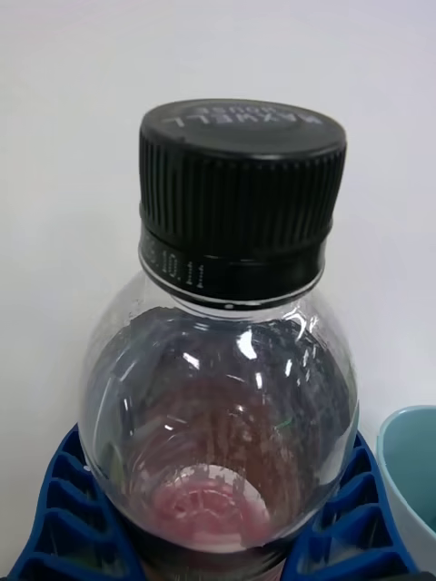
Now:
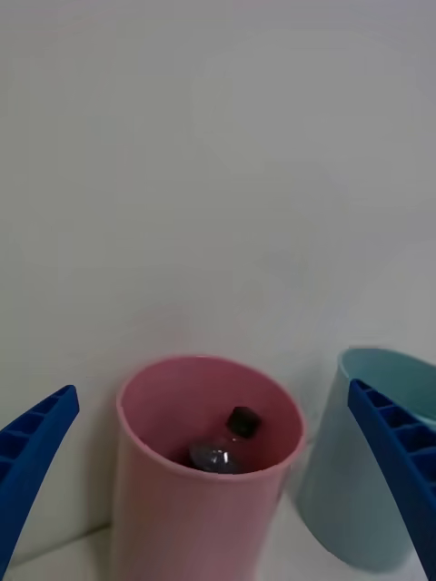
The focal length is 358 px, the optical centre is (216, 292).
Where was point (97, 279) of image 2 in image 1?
out of view
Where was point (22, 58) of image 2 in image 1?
out of view
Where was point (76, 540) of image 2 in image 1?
out of view
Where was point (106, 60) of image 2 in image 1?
out of view
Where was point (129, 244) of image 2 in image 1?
out of view
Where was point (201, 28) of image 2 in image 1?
out of view
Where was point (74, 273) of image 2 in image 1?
out of view
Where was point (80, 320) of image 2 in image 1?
out of view
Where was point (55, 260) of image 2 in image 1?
out of view
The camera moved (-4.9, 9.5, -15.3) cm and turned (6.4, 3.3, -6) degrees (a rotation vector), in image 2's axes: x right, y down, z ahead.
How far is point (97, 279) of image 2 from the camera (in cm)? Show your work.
Same point in image 1: out of view, so can't triangulate
Depth by eye ≈ 30.8 cm
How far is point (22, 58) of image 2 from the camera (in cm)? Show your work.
Same point in image 1: out of view, so can't triangulate
Depth by eye ≈ 23.2 cm
